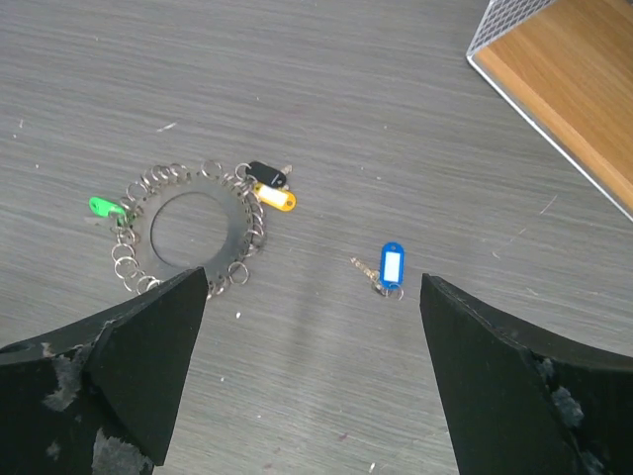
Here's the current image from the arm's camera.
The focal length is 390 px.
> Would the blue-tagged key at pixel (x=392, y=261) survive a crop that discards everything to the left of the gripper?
yes
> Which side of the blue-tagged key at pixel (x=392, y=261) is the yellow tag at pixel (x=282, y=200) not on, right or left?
right
